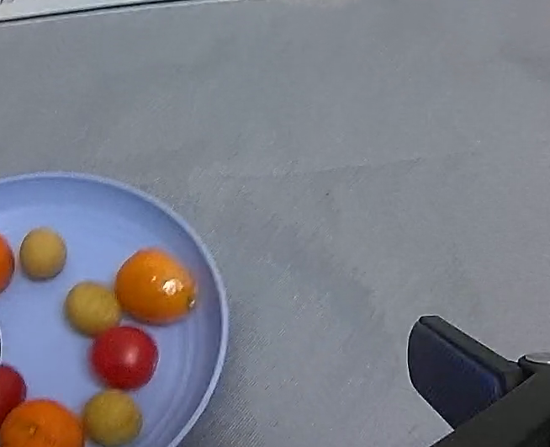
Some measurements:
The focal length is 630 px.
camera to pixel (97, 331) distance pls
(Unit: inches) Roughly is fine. roughly 12 in
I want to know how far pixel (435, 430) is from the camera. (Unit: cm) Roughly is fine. roughly 28 cm
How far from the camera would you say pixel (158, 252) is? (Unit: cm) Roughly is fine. roughly 32 cm
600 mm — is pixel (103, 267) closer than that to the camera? yes
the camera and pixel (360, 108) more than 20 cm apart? yes
